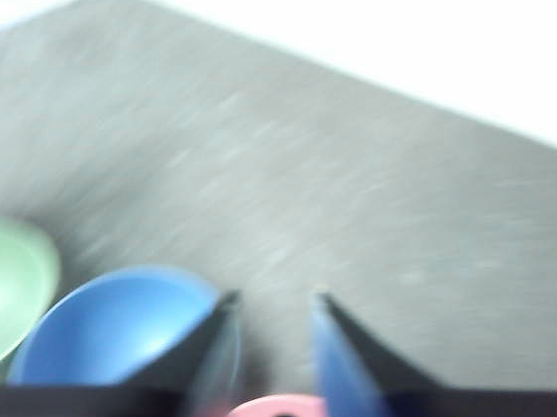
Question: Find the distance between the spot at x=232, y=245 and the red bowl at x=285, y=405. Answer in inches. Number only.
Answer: 8

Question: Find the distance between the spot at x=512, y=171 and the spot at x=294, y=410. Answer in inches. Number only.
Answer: 18

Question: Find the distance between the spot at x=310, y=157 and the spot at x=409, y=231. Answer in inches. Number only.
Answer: 6

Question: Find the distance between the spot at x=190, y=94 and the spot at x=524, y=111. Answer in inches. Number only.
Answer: 19

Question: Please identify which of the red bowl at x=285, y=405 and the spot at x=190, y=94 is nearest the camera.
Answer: red bowl at x=285, y=405

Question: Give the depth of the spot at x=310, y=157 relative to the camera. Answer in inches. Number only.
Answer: 23

